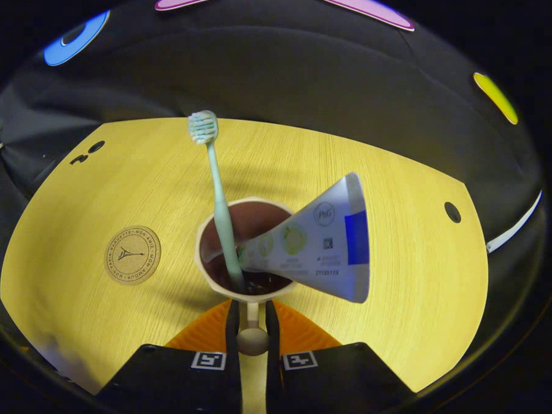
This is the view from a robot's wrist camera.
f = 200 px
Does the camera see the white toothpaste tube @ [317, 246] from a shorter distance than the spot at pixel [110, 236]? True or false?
True
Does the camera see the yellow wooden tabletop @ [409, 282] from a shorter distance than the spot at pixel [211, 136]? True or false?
False
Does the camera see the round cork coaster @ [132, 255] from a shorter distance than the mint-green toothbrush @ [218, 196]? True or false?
False
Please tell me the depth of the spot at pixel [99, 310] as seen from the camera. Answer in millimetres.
It's roughly 132 millimetres from the lens.
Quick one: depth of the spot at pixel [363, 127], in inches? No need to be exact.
Approximately 13 inches.
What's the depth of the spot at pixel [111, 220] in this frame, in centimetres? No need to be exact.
Roughly 21 centimetres.
